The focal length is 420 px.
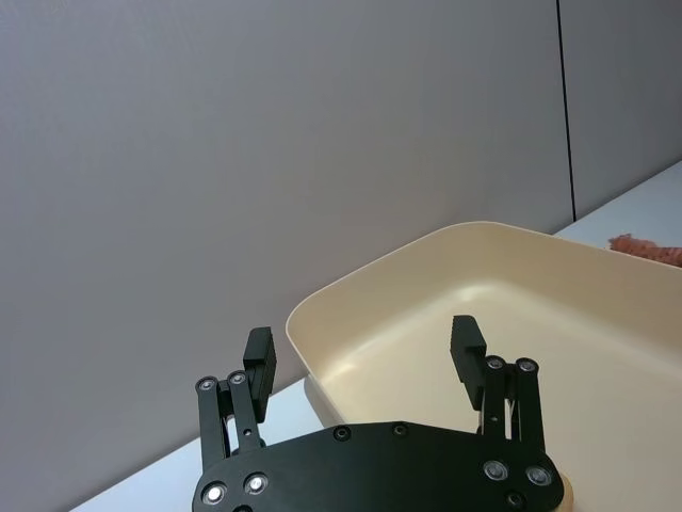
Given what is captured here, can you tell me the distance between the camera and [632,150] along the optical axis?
1.923ft

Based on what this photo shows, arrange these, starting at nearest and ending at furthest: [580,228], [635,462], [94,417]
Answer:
[635,462]
[94,417]
[580,228]

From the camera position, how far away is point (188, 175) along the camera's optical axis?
13.09 inches

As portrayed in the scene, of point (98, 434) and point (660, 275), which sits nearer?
point (660, 275)

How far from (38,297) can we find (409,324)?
1.075 ft

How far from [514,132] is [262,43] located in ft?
0.987

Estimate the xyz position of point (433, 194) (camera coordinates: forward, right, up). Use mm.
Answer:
(450, 97, 59)

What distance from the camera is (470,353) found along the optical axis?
0.545ft

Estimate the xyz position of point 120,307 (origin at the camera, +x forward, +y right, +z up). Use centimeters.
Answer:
(33.3, -17.7, -4.6)

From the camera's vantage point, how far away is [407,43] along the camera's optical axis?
39.1 centimetres

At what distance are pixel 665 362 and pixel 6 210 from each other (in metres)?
0.483

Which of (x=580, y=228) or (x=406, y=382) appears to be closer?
(x=406, y=382)

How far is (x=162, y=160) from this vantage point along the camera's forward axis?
32.1 cm

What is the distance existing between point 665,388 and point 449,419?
15.3 cm

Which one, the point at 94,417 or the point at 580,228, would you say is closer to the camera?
the point at 94,417

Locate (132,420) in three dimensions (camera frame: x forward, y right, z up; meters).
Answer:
(0.357, -0.180, -0.147)

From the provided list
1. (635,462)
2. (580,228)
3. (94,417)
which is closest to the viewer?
(635,462)

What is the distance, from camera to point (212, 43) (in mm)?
318

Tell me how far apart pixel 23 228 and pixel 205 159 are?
13.4 cm

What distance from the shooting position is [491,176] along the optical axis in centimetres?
48.2

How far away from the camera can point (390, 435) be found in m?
0.121

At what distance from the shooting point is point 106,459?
1.159ft

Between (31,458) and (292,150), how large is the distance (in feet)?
1.058
